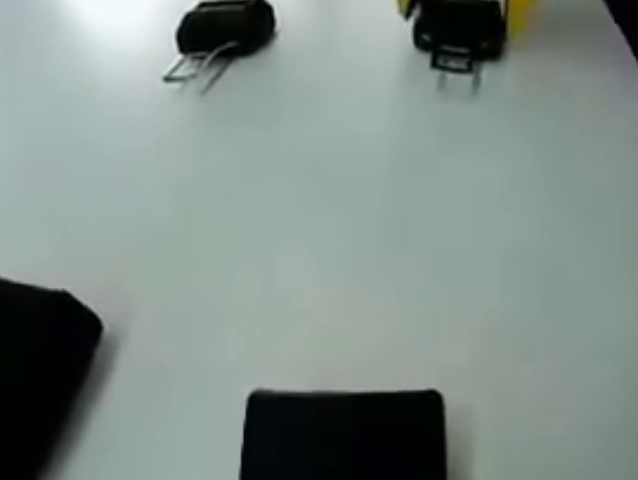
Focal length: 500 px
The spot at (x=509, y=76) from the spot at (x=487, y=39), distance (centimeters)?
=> About 2.7 cm.
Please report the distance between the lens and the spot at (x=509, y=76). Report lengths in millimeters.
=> Looks like 244 mm.
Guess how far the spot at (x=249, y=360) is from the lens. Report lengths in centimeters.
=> It's about 15.5 cm away.
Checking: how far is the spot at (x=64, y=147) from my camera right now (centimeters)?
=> Depth: 24.6 cm.
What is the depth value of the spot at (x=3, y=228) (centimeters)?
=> The spot at (x=3, y=228) sits about 21.5 cm away.
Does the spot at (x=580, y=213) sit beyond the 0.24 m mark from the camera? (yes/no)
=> No
